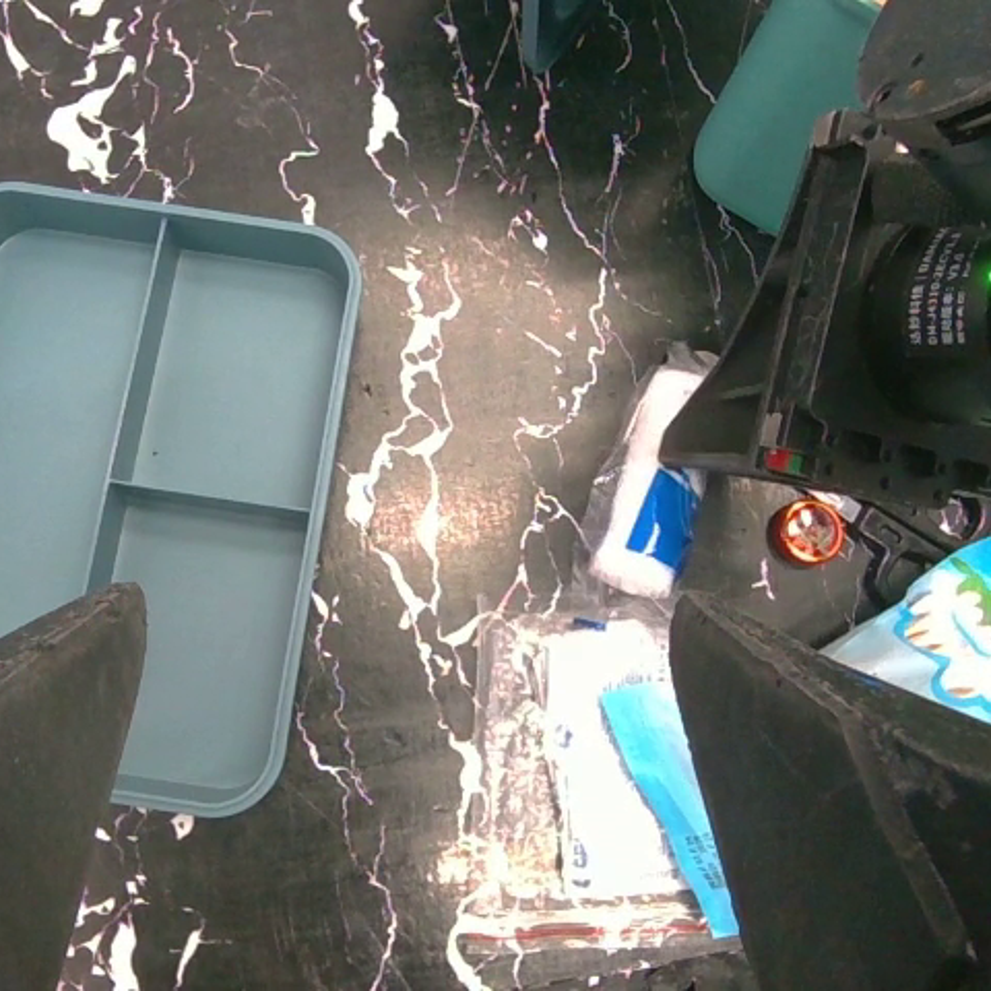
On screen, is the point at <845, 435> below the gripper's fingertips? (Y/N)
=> N
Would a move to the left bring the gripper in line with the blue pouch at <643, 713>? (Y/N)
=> N
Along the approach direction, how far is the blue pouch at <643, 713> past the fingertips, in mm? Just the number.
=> 61
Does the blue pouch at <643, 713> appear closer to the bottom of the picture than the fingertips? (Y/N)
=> Y
